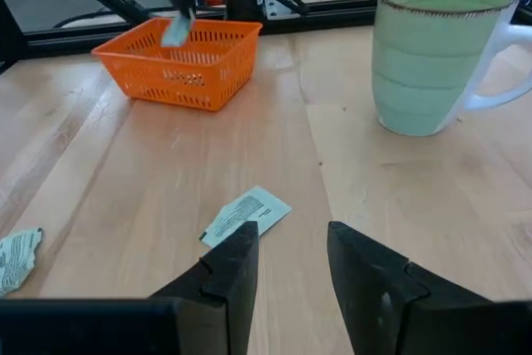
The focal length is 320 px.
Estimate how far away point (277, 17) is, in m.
0.468
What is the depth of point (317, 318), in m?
0.168
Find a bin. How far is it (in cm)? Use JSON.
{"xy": [180, 64], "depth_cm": 29.5}
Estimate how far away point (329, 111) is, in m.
0.312
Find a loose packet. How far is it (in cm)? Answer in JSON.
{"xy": [246, 214], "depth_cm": 22.1}
